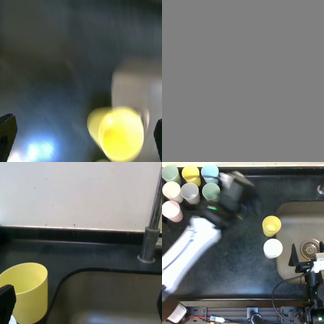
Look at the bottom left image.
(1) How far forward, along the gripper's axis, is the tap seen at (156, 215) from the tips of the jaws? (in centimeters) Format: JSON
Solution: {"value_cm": 28.5}
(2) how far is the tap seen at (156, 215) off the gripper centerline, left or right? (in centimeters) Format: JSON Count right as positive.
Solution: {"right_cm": 16.4}
